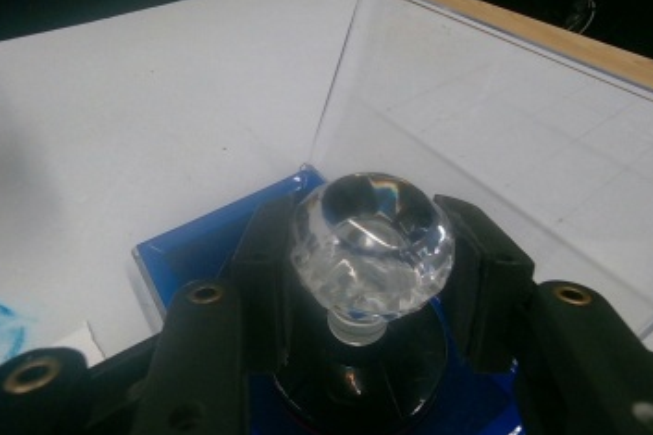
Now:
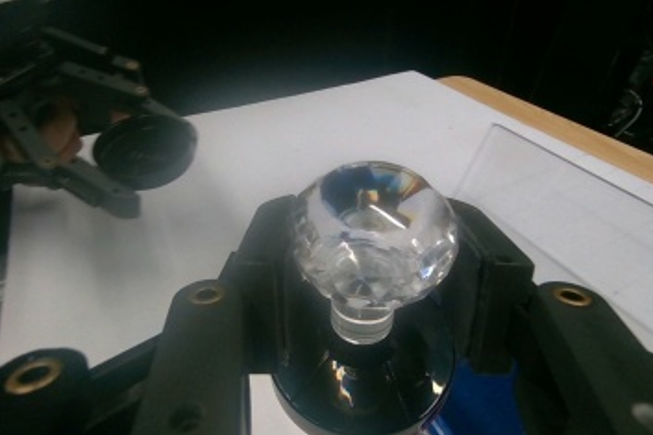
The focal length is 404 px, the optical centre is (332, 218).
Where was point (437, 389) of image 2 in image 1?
moved
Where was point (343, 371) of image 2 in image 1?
moved
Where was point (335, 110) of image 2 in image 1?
[217, 15]
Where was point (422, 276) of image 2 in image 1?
moved
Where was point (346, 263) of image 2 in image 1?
moved
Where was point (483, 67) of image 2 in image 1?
out of view
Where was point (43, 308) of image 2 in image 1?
out of view
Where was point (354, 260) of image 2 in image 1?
moved
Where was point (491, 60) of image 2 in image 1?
out of view
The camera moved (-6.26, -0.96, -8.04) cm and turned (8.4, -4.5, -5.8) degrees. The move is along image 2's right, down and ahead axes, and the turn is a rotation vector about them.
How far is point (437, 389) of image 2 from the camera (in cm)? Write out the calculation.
Same point in image 1: it moved, so can't triangulate
Depth by eye ≈ 8.9 cm
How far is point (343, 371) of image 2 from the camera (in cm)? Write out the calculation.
Same point in image 1: it moved, so can't triangulate
Depth by eye ≈ 8.9 cm
